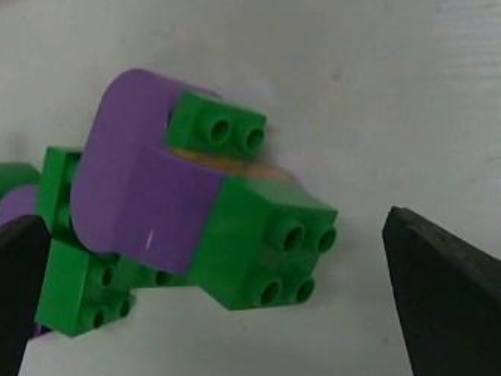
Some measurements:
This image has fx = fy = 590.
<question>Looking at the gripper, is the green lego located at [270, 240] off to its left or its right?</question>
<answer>right</answer>
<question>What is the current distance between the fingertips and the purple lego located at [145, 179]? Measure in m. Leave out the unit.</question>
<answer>0.027</answer>
